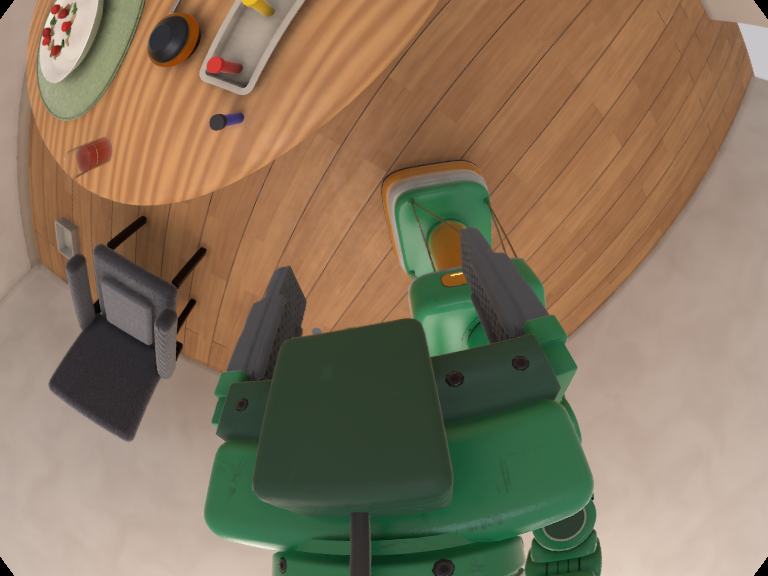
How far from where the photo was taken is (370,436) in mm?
38

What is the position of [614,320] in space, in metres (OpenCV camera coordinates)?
(1.763, 0.249, 1.648)

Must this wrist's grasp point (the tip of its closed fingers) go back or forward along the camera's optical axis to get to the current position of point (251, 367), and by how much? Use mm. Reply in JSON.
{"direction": "back", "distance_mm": 61}

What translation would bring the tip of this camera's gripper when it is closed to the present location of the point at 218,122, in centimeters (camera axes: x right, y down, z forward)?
(-25.7, -24.9, 18.0)

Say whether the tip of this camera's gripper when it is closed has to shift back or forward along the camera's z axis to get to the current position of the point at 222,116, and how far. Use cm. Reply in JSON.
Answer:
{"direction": "forward", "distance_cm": 17.7}

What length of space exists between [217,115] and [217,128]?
0.072ft

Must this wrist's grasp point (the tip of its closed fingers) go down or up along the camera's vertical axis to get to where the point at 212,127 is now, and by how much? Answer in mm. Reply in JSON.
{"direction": "up", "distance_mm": 244}

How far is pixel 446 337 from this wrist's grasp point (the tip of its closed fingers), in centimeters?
47.2

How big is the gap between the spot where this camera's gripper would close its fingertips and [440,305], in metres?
0.417

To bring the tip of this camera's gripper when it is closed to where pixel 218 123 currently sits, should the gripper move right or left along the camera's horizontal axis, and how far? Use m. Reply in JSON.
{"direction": "left", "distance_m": 0.257}

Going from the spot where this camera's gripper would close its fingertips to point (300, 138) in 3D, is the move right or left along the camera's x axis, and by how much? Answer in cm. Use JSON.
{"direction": "left", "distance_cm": 15.1}

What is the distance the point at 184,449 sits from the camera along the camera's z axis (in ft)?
4.669

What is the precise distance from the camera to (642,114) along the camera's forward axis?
0.917 meters

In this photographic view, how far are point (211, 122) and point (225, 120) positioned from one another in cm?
2.4

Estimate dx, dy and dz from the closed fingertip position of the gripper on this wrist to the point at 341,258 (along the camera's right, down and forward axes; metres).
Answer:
(-0.219, -0.143, 1.307)

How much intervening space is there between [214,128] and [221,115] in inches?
0.95

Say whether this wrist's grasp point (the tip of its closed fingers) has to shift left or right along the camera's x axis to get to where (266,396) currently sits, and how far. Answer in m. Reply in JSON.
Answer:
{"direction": "left", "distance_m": 0.030}

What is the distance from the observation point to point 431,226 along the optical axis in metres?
1.038

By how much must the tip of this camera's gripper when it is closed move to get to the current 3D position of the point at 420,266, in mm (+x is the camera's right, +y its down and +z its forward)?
(154, -77, 1001)

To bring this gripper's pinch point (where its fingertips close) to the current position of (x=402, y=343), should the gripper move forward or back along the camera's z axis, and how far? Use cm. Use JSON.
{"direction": "back", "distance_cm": 10.7}
